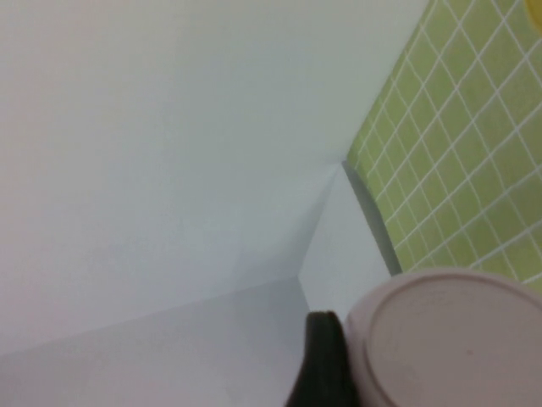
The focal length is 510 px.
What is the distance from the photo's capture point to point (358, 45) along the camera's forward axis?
597 mm

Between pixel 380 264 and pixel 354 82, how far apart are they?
31.6 centimetres

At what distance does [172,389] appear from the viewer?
3.672 ft

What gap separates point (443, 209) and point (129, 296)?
66.0 centimetres

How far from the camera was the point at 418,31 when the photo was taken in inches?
23.71

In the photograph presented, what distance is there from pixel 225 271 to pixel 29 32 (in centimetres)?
78.2

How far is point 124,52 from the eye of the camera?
46.1 cm

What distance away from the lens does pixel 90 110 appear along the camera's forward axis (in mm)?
515

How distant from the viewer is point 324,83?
25.28 inches

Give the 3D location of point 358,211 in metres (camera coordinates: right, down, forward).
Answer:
(0.159, 0.002, 0.870)

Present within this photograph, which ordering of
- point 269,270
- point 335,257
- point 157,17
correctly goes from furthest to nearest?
1. point 269,270
2. point 335,257
3. point 157,17

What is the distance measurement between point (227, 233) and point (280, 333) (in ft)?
1.304

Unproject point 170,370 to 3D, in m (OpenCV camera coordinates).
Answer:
(-0.208, 0.353, 1.133)

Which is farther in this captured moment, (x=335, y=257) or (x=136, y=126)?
(x=335, y=257)

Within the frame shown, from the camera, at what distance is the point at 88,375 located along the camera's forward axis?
1.085 metres

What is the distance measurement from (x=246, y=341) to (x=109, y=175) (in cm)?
68.4

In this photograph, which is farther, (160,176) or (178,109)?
(160,176)

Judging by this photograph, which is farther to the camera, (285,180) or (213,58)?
(285,180)

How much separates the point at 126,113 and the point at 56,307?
21.74 inches

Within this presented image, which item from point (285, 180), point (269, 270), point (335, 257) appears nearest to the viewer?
point (285, 180)

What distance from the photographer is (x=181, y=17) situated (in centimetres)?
44.9

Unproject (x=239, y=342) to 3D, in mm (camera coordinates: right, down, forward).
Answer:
(-60, 308, 1199)

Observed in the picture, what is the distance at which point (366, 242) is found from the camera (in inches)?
34.41
